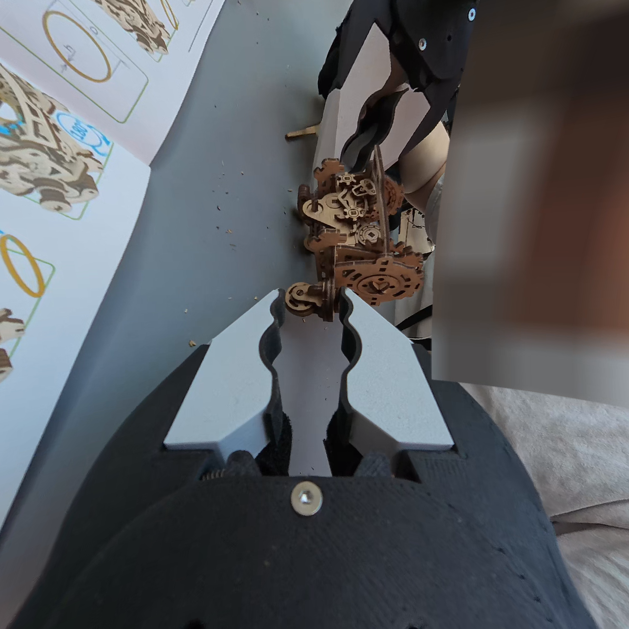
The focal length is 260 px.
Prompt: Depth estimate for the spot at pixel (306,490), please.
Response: 0.052 metres.

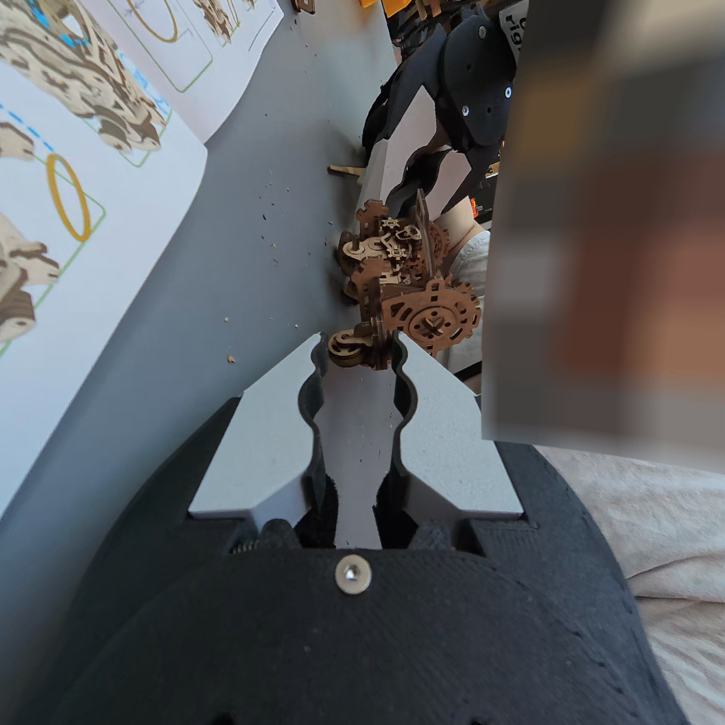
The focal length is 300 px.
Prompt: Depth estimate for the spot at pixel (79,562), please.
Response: 0.066 metres.

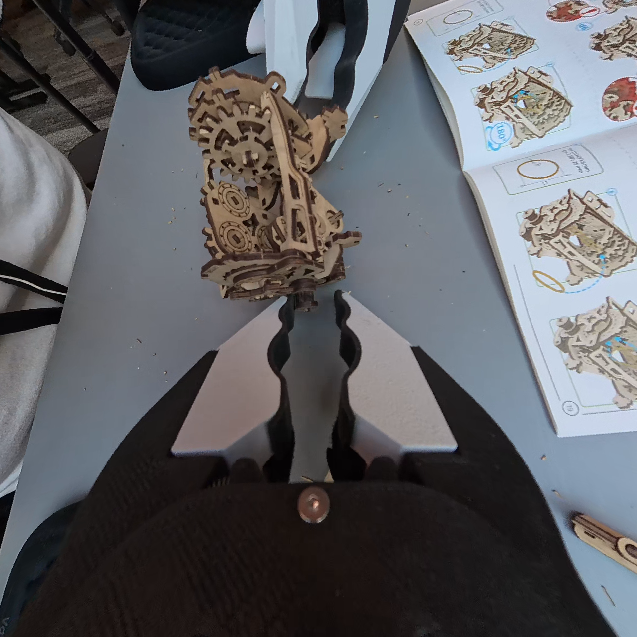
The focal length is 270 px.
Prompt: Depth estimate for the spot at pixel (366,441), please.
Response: 0.070 metres.

